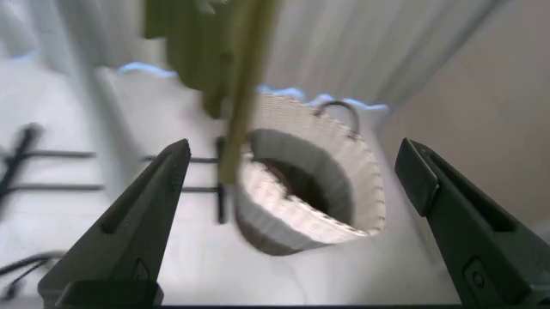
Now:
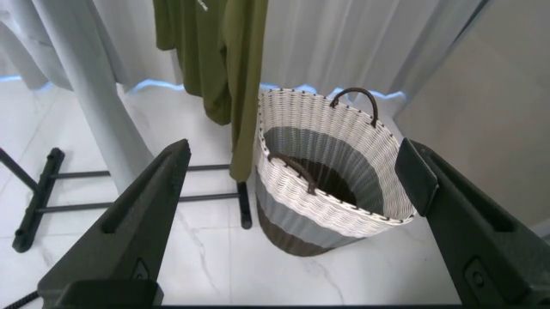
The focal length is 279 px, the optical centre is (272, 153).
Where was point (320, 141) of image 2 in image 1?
[302, 147]
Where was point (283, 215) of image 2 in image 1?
[258, 216]
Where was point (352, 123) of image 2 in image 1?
[334, 133]
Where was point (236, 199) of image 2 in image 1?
[214, 194]
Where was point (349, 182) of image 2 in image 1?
[325, 190]
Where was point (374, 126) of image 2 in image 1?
[353, 139]
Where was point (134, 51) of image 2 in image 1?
[125, 32]
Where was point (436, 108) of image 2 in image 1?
[414, 126]
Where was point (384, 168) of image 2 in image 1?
[359, 180]
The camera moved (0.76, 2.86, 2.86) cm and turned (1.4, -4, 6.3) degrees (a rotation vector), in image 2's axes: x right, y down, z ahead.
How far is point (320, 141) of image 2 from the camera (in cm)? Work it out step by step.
Match in image 1: (302, 147)
Lens distortion: small
Corrected for the turn = (302, 147) rotated by (-1.4, 4, -6.3) degrees = (321, 149)
Disparity in y = 149 - 141 = 8 px, too small to triangulate
Depth by eye ≈ 98.0 cm
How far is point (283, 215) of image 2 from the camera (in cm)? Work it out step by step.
Match in image 1: (258, 216)
Lens distortion: small
Corrected for the turn = (258, 216) rotated by (-1.4, 4, -6.3) degrees = (285, 223)
Disparity in y = 223 - 215 = 8 px, too small to triangulate
Depth by eye ≈ 81.6 cm
